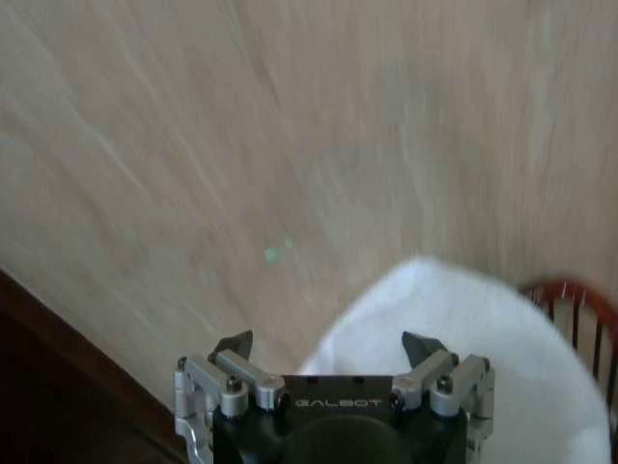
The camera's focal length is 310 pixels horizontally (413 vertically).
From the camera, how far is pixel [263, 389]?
0.130 m.
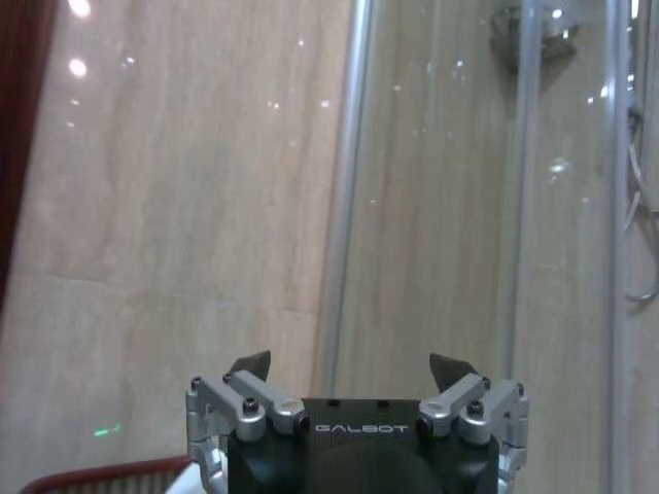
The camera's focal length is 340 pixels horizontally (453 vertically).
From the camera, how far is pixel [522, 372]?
1.162 m.
